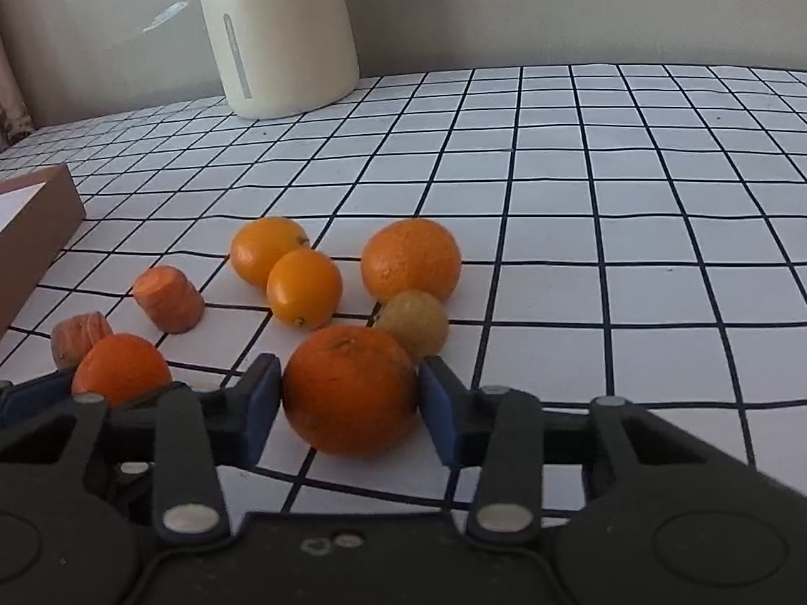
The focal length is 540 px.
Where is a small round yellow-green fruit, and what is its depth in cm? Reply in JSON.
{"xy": [416, 318], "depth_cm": 17.8}
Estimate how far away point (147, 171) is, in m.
0.431
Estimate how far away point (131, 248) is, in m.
0.315
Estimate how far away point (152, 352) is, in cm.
17.9
